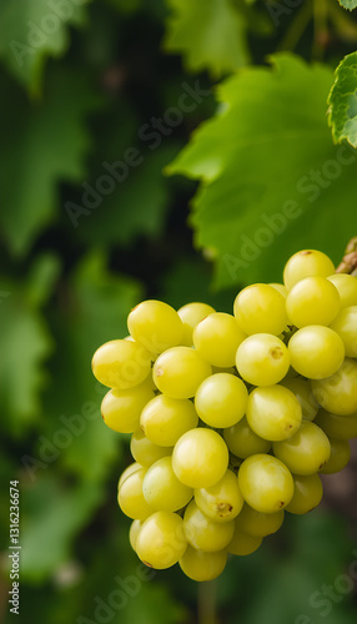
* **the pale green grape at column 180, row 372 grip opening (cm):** 1.8
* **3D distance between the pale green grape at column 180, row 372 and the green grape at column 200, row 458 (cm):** 2.9
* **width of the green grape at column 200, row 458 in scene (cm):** 1.8
